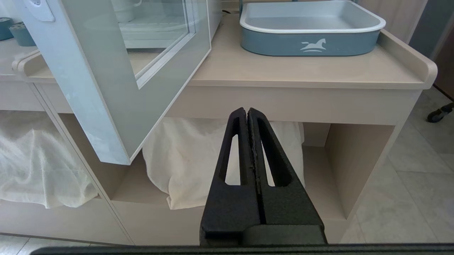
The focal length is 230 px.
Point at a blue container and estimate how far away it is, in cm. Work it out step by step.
Position in the image: (325, 34)
Edge pixels: (242, 27), (382, 27)
Size in pixels = 382 - 242 = 140 px
Real size ≈ 31.6 cm
Depth = focal length × real size / size in pixels = 230 × 31.6 / 140 = 51.9 cm
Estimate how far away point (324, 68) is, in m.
0.49
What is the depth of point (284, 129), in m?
0.68
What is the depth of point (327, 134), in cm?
96.9
